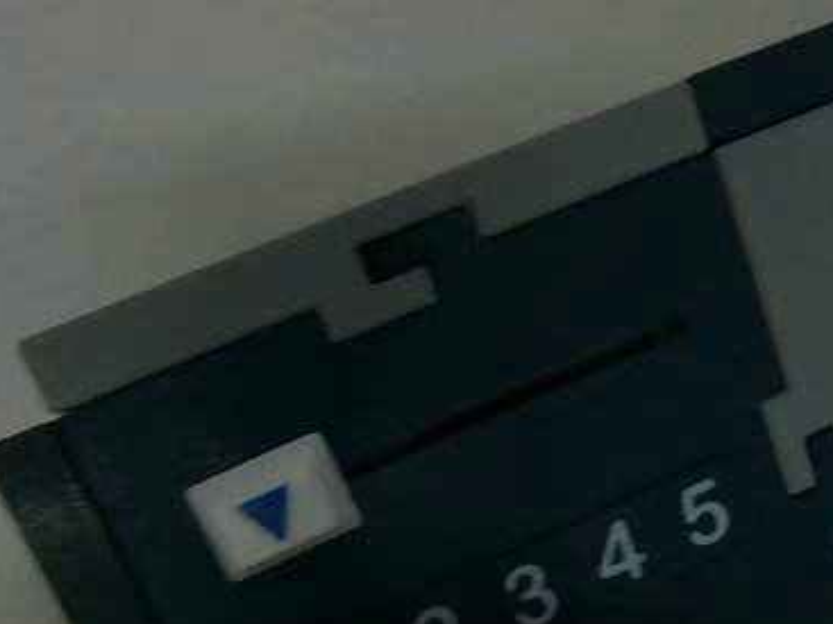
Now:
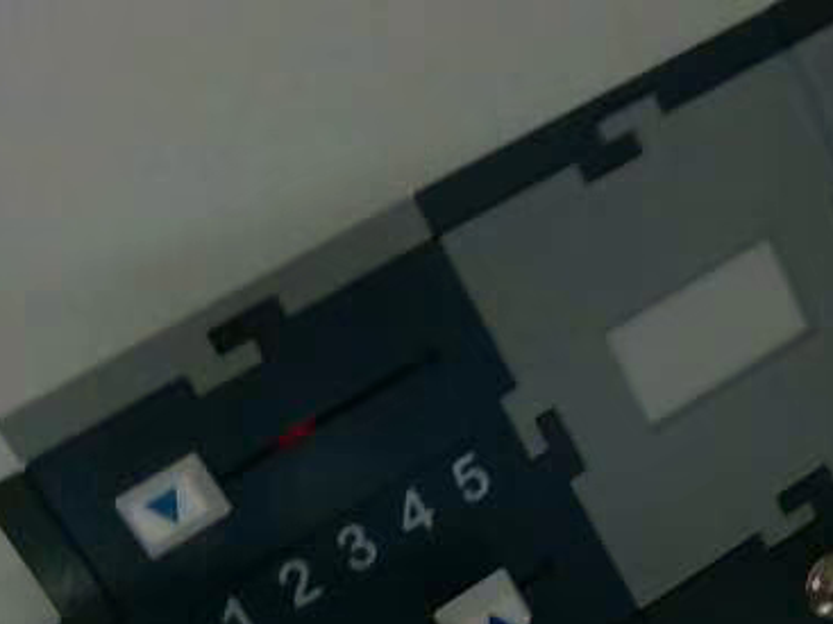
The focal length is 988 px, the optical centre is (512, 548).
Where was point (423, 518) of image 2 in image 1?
[629, 564]
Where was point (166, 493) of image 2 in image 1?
[271, 492]
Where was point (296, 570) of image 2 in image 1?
[439, 621]
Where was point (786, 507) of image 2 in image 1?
out of view
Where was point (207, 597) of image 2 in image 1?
out of view
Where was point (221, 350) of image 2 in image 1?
[375, 276]
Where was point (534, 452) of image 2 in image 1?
[795, 486]
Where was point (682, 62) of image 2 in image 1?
out of view
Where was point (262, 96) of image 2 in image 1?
out of view
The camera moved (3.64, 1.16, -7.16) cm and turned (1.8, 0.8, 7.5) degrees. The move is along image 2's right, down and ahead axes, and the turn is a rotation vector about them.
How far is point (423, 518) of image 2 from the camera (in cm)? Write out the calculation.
In image 1: (629, 564)
Lens distortion: small
With the camera's turn undone = (629, 564) rotated by (-1.8, -0.8, -7.5) degrees = (618, 580)
Parallax in x = 618 − 423 = 195 px
Pixels from centre = 618 − 512 = 106 px
Depth = (focal length × move right − pixels from centre × move ahead) / parallax = (988 × 3.64 − 106 × (-7.16)) / 195 = (3596.32 − (-758.96)) / 195 = 4355.28 / 195 = 22.3 cm
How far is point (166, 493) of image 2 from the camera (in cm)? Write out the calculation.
In image 1: (271, 492)
Lens distortion: small
With the camera's turn undone = (271, 492) rotated by (-1.8, -0.8, -7.5) degrees = (253, 556)
Parallax in x = 253 − 166 = 87 px
Pixels from centre = 253 − 512 = -259 px
Depth = (focal length × move right − pixels from centre × move ahead) / parallax = (988 × 3.64 − (-259) × (-7.16)) / 87 = (3596.32 − 1854.44) / 87 = 1741.88 / 87 = 20.0 cm
